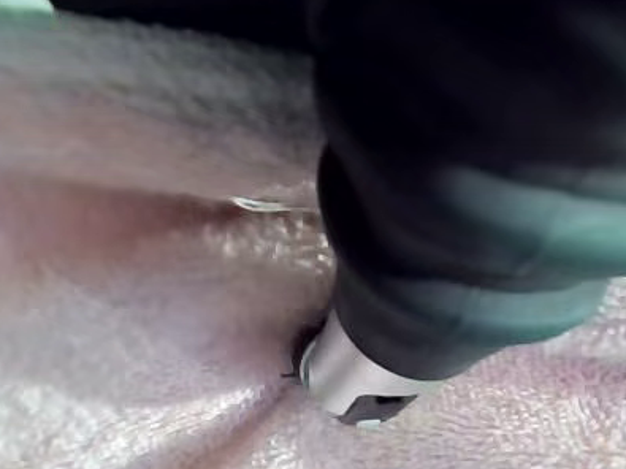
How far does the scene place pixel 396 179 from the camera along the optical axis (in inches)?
2.89

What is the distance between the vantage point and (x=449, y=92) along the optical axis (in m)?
0.06

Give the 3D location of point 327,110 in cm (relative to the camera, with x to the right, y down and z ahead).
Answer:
(0.3, -1.9, 7.9)

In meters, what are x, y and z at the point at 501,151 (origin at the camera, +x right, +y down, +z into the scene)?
(0.025, -0.011, 0.064)

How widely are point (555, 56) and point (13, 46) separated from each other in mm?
119

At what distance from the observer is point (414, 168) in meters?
0.07

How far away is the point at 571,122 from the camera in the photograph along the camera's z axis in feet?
0.20

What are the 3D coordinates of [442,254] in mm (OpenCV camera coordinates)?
(21, 3, 74)

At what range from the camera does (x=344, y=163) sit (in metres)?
0.08

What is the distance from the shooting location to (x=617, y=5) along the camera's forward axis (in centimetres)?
5.3

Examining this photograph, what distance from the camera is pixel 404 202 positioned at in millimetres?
73

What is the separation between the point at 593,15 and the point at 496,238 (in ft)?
0.10

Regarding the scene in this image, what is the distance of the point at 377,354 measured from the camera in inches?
3.23

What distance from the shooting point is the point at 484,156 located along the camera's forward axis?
0.07 meters
